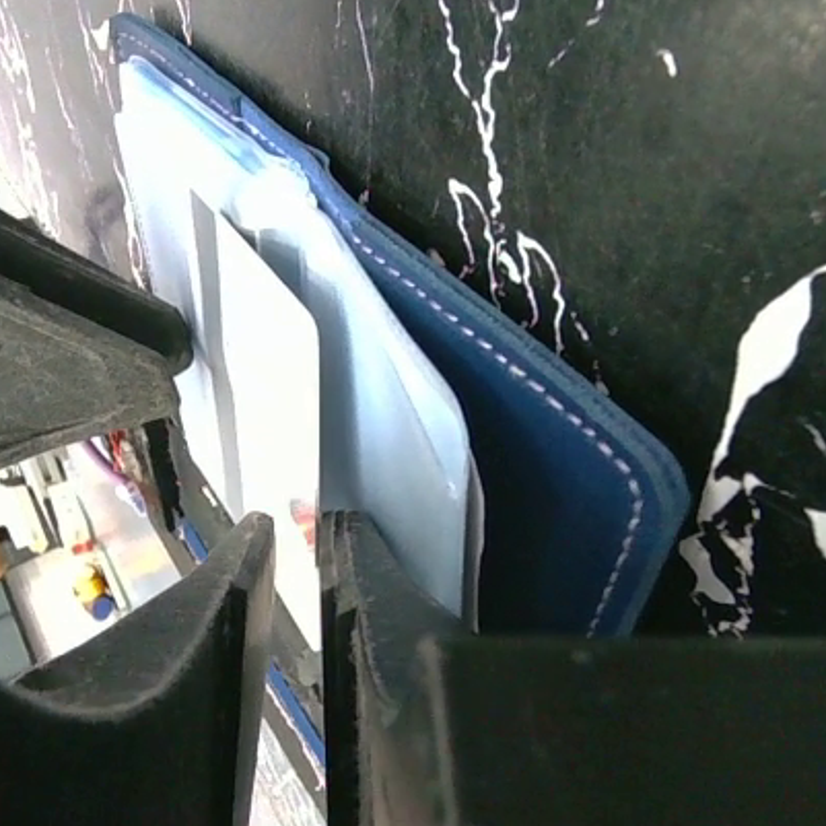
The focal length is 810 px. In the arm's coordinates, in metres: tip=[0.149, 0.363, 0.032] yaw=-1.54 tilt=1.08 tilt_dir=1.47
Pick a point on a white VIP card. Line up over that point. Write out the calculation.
White VIP card: at (254, 419)
Spot straight below the gripper: (311, 517)
Error right in the image ≈ -0.023 m
Error up in the image ≈ 0.006 m
Image right, in the arm's axes = (cos(yaw), sin(yaw)) = (cos(-1.54), sin(-1.54)) = (0.031, -1.000)
Image up, in the arm's axes = (-sin(yaw), cos(yaw)) = (1.000, 0.031)
Move = error right · image right + error up · image up = -0.023 · (0.031, -1.000) + 0.006 · (1.000, 0.031) = (0.005, 0.023) m
Target = tip + move = (0.149, 0.363) + (0.005, 0.023) = (0.154, 0.386) m
Distance to move = √(0.005² + 0.023²) = 0.024 m
Lined up before moving (within 0.02 m)? 0.024 ≥ 0.02, so no
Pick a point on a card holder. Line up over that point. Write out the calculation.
Card holder: at (583, 491)
Spot straight below the gripper: (311, 517)
Error right in the image ≈ 0.049 m
Error up in the image ≈ 0.050 m
Image right, in the arm's axes = (cos(yaw), sin(yaw)) = (cos(-1.54), sin(-1.54)) = (0.031, -1.000)
Image up, in the arm's axes = (-sin(yaw), cos(yaw)) = (1.000, 0.031)
Move = error right · image right + error up · image up = 0.049 · (0.031, -1.000) + 0.050 · (1.000, 0.031) = (0.052, -0.047) m
Target = tip + move = (0.149, 0.363) + (0.052, -0.047) = (0.201, 0.316) m
Distance to move = √(0.052² + (-0.047)²) = 0.070 m
Lined up before moving (within 0.02 m)? 0.070 ≥ 0.02, so no
